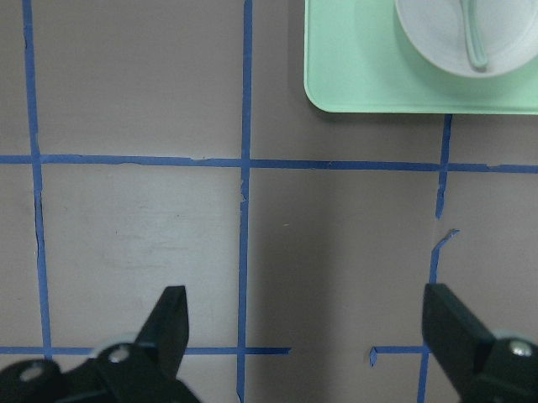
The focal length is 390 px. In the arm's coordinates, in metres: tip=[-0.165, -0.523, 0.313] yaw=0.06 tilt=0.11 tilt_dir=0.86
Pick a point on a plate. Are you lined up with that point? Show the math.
Plate: at (432, 23)
Going straight down, the gripper lands at: (272, 199)
Offset right in the picture ≈ 0.181 m
Offset up in the picture ≈ 0.194 m
Picture right, in the arm's axes = (cos(yaw), sin(yaw)) = (cos(0.06), sin(0.06)) = (0.998, 0.060)
Picture up, in the arm's axes = (-sin(yaw), cos(yaw)) = (-0.060, 0.998)
Move = offset right * picture right + offset up * picture up = 0.181 * (0.998, 0.060) + 0.194 * (-0.060, 0.998) = (0.169, 0.204) m
Goal = tip + move = (-0.165, -0.523) + (0.169, 0.204) = (0.004, -0.319) m
Distance to move = sqrt(0.169^2 + 0.204^2) = 0.265 m
Lined up (within 0.02 m)? 0.265 >= 0.02, so no
